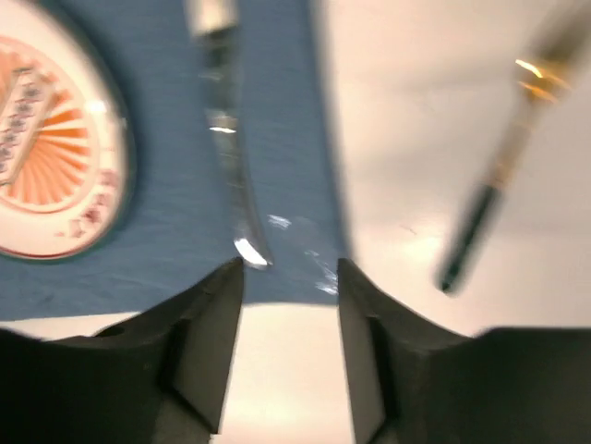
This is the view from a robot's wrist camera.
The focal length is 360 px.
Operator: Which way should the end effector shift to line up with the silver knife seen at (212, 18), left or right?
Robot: To bring the tool in line with the silver knife seen at (212, 18), nudge it left.
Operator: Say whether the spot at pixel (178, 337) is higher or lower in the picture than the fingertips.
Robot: The spot at pixel (178, 337) is lower in the picture.
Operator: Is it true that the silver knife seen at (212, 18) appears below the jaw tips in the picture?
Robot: No.
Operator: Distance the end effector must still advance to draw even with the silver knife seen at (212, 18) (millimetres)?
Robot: The forward distance from the fingertips along the tool axis to the silver knife seen at (212, 18) is 142 millimetres.
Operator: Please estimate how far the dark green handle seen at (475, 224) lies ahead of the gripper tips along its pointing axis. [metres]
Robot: Counting only the direction the gripper points, the dark green handle seen at (475, 224) is ahead of the jaw tips by 0.072 metres.
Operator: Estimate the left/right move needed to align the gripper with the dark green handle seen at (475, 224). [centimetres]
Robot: Measured sideways from the fingers, the position of the dark green handle seen at (475, 224) is 12.0 centimetres right.
